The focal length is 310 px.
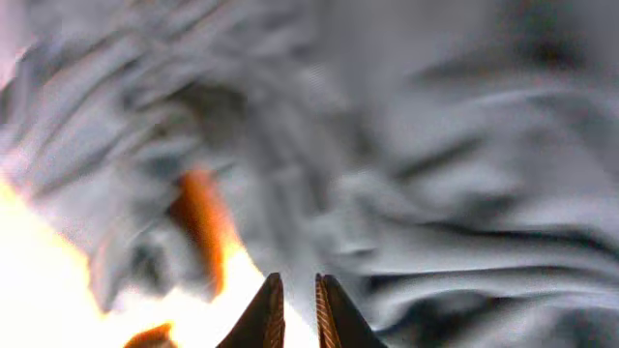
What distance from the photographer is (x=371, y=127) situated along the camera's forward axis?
0.162m

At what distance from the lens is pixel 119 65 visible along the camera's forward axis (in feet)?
0.650

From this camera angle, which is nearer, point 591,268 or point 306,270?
point 591,268

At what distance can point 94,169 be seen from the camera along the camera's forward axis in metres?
0.227

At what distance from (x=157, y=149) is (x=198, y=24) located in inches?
3.28

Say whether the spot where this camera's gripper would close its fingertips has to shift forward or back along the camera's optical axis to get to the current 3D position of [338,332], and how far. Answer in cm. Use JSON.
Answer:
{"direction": "back", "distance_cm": 3.5}

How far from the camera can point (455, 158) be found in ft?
0.512

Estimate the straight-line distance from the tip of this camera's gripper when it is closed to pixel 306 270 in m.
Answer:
0.106

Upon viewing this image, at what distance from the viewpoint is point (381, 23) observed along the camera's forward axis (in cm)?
14.6

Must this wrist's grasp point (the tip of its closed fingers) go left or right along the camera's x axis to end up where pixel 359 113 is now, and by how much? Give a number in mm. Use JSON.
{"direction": "right", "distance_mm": 27}

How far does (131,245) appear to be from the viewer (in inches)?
9.37

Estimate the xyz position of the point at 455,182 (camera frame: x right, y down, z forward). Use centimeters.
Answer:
(7.6, 0.5, 15.9)

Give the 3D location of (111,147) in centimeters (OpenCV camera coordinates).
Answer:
(-13.6, -1.8, 21.7)

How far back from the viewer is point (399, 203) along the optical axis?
0.569 feet

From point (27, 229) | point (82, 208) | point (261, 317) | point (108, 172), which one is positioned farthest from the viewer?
point (27, 229)

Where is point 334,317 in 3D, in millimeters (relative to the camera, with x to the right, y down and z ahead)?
(6, 30, 65)

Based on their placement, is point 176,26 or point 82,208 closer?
point 176,26

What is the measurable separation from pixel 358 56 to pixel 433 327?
0.514 feet

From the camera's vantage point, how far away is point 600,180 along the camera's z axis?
13.6 cm

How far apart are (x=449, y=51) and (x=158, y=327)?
0.955 ft

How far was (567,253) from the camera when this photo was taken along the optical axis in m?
0.149

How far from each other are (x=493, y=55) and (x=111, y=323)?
353 mm

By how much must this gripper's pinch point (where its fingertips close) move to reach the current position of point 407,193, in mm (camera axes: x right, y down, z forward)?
(55, -24, 75)

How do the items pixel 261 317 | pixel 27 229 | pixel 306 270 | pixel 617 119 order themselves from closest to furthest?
pixel 261 317, pixel 617 119, pixel 306 270, pixel 27 229

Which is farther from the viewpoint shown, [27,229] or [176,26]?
[27,229]

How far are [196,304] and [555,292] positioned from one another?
228 millimetres

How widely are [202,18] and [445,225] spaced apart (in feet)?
0.560
